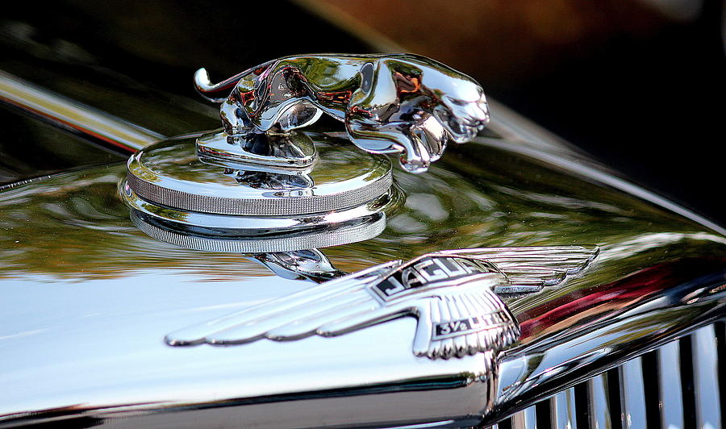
How far into the scene is the leaping jaguar figurine, counting from the camera? -> About 54.9 cm.
